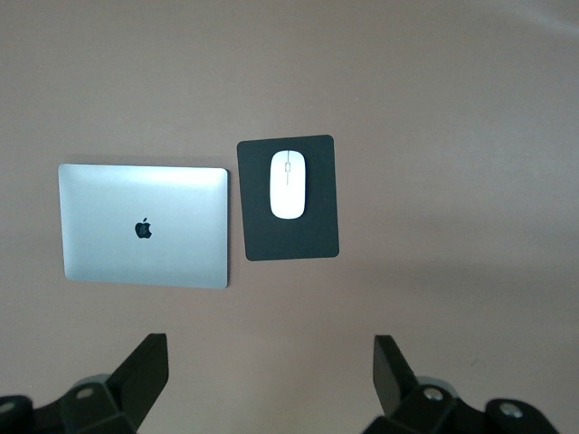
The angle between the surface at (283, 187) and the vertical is 88 deg.
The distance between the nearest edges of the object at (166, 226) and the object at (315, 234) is 0.020m.
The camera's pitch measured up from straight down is 8 deg.
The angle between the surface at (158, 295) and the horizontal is 0 deg.
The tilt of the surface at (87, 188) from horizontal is 1 deg.
